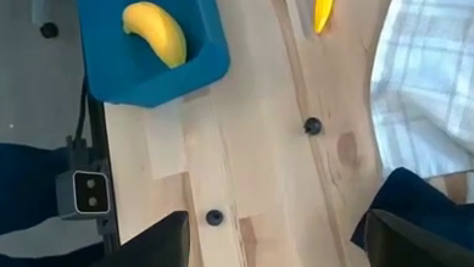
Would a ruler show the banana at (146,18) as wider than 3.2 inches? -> No
